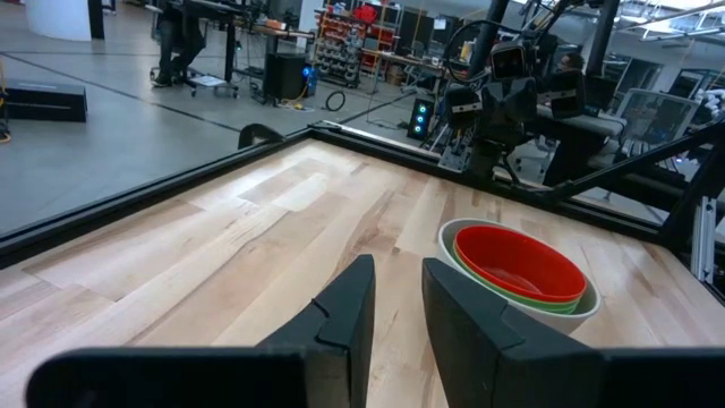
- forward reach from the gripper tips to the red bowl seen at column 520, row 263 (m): 0.26
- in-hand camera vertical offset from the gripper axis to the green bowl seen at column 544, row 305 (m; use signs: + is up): -0.12
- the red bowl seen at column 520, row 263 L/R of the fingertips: right
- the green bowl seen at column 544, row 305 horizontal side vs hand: right
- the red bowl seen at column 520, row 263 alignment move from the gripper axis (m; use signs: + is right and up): [0.16, -0.14]
